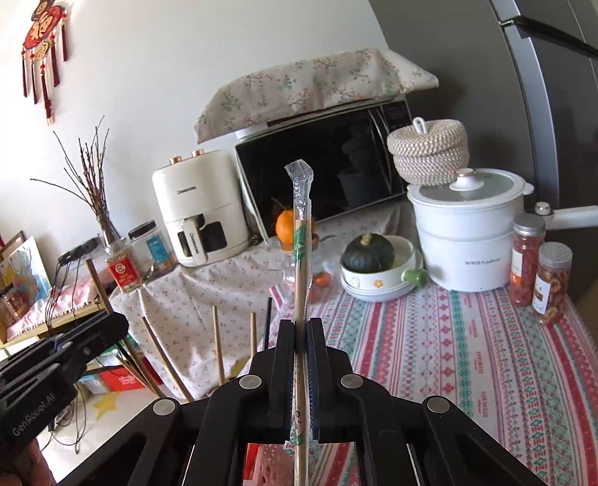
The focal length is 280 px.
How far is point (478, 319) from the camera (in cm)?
38.2
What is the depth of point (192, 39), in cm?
72.6
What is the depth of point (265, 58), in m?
0.800
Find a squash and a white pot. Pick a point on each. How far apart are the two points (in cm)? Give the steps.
Squash: at (370, 254), depth ~ 50.9 cm
White pot: at (464, 220), depth ~ 37.8 cm
Difference in the image plane ~ 13.6 cm
Depth difference = 50.9 - 37.8 = 13.1 cm
Distance = sqrt(difference in the image plane**2 + depth difference**2) = sqrt(13.6**2 + 13.1**2) = 18.9 cm
